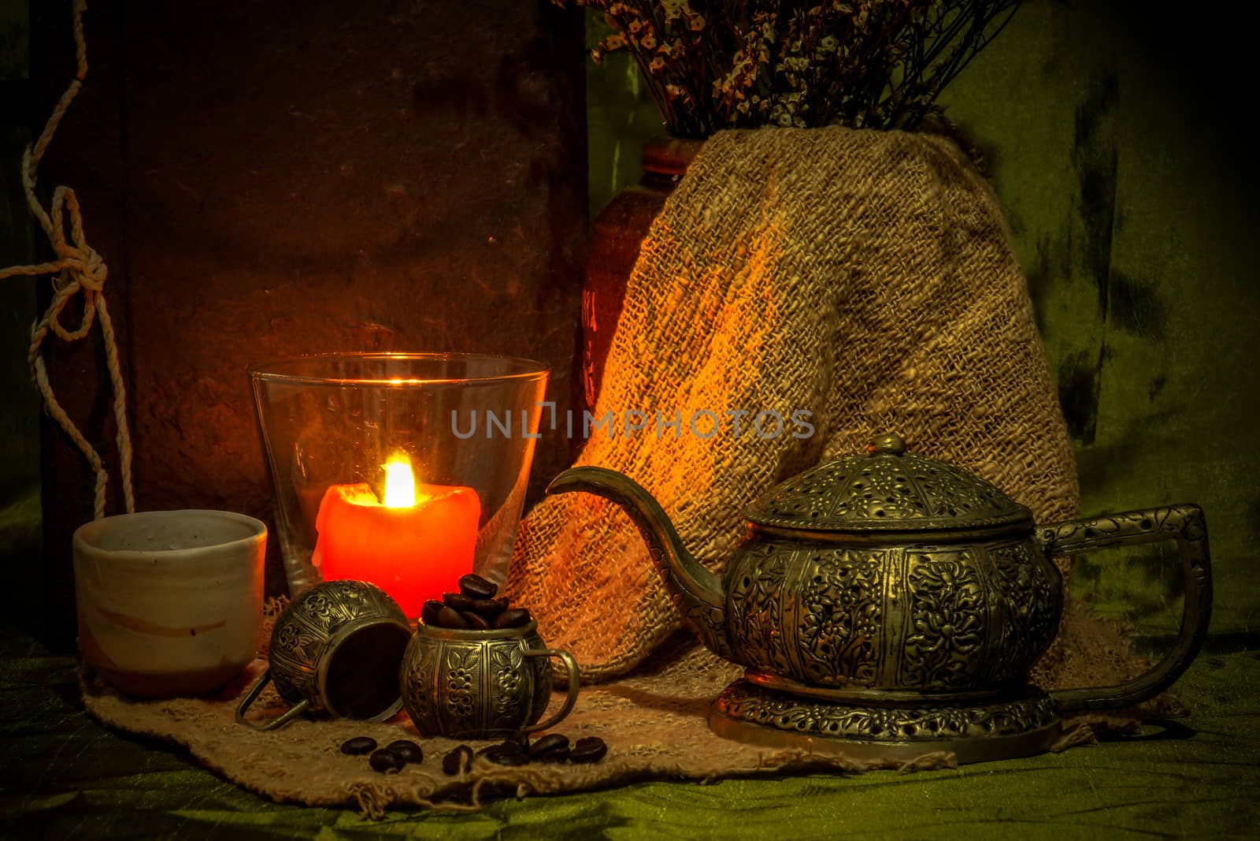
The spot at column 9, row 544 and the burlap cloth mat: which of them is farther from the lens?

spot at column 9, row 544

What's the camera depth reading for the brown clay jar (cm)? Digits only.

78.0

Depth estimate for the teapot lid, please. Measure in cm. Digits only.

62.8

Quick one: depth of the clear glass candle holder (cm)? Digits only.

71.0

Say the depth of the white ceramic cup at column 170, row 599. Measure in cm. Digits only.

67.4

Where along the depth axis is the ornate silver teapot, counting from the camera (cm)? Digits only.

61.7

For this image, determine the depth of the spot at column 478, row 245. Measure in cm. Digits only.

80.1

